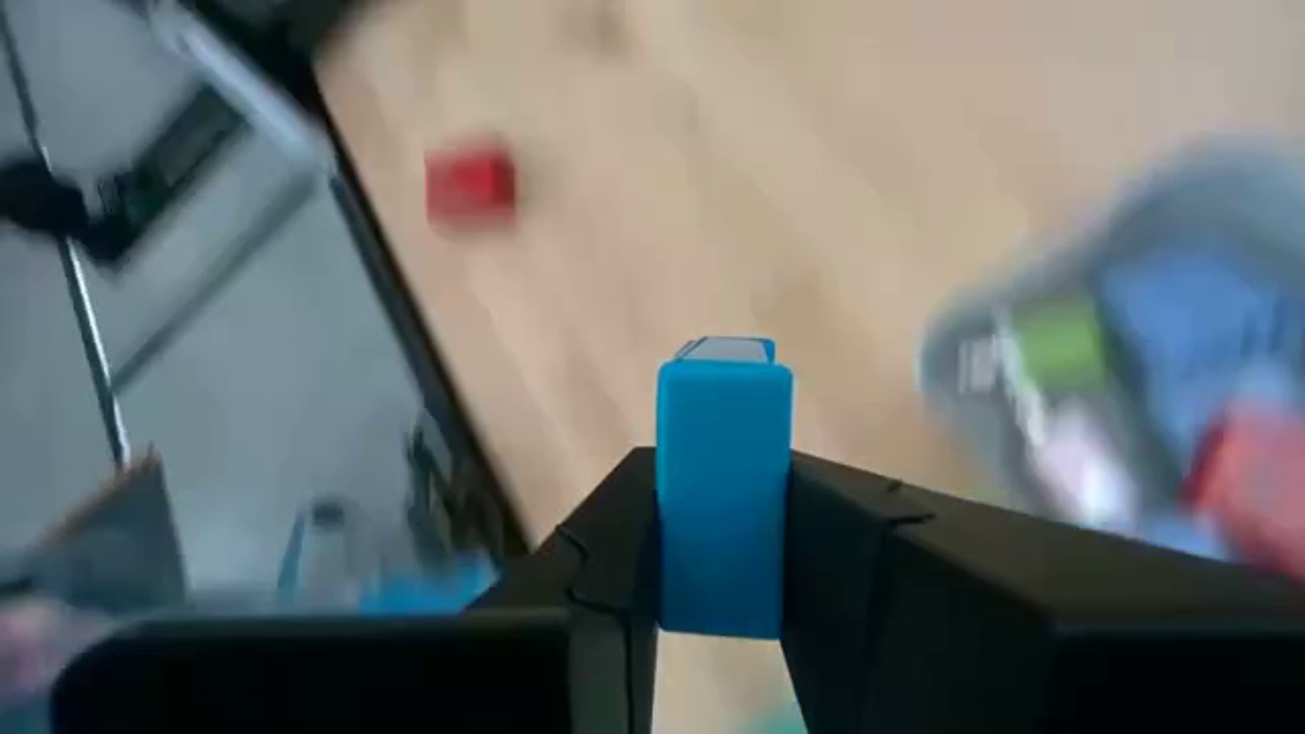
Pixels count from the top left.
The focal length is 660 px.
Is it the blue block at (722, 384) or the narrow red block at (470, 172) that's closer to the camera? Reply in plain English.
In this photo, of the blue block at (722, 384) and the narrow red block at (470, 172), the one closer to the camera is the blue block.

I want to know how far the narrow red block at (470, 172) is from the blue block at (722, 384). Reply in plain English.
The actual distance between the narrow red block at (470, 172) and the blue block at (722, 384) is close to 402 millimeters.

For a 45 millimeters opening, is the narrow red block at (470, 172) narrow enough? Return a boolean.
False

